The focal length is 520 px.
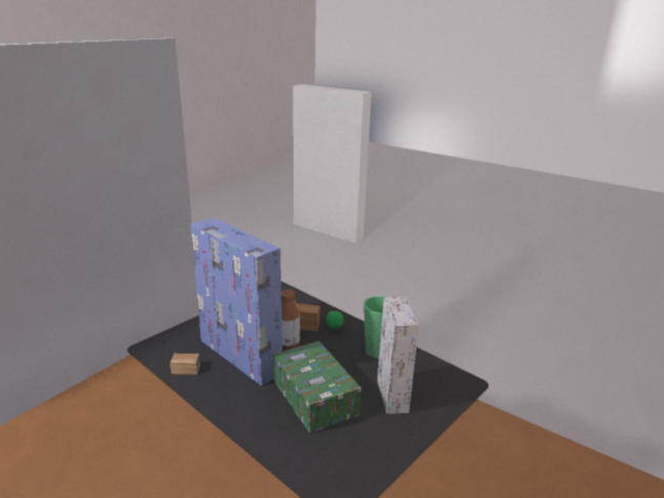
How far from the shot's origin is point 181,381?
3.257 feet

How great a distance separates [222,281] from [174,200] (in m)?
0.384

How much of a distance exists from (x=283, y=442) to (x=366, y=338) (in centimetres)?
29.6

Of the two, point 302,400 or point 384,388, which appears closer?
point 302,400

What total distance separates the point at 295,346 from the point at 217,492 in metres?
0.372

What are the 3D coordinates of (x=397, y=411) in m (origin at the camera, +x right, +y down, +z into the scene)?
(0.117, 0.289, 0.932)

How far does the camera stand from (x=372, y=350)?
107.5 centimetres

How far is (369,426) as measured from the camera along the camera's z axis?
2.959ft

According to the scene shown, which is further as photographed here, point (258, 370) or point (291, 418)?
point (258, 370)

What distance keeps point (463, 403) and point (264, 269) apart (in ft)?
1.446

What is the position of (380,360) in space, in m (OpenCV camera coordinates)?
(0.090, 0.210, 0.984)

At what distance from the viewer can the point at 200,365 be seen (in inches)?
40.88

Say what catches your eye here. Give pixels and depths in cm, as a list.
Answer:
- block (185, 363): 100.1 cm
- box (396, 354): 88.0 cm
- bottle (289, 321): 106.1 cm

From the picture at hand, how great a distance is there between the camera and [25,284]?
1.012 m

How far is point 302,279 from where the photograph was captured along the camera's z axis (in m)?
2.879

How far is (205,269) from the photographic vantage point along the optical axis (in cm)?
101.1

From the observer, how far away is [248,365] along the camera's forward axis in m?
1.001
